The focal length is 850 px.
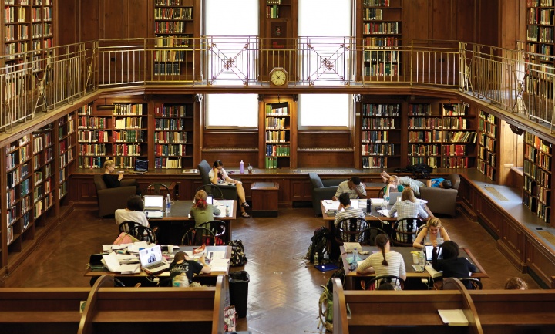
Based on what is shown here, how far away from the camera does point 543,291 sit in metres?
6.61

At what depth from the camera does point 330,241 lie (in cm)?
1139

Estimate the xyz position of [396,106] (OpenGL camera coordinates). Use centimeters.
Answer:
(215, 108, -1529)

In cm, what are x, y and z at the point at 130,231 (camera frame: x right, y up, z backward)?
(-181, -79, -1043)

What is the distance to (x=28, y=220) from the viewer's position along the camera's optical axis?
12031 mm

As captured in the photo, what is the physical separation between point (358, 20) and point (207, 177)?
4024 millimetres

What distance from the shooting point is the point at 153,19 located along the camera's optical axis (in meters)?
15.2

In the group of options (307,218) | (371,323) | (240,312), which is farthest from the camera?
(307,218)

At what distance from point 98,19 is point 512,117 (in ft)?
25.3

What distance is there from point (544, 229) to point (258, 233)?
4294 millimetres

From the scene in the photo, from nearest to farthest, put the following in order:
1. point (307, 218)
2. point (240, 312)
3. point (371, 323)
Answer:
point (371, 323) < point (240, 312) < point (307, 218)

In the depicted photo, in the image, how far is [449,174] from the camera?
14516 mm

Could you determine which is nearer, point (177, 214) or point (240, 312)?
point (240, 312)

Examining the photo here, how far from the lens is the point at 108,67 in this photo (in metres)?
15.4

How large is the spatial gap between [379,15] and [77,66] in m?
5.46

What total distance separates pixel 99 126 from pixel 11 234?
4.13 meters

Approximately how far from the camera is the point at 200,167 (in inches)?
548

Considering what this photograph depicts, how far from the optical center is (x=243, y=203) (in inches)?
555

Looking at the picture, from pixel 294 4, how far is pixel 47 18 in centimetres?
439

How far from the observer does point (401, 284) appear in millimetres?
8539

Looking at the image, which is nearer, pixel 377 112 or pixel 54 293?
pixel 54 293

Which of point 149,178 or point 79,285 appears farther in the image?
point 149,178

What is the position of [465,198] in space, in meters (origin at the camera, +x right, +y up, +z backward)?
(3.19, -0.54, -14.37)
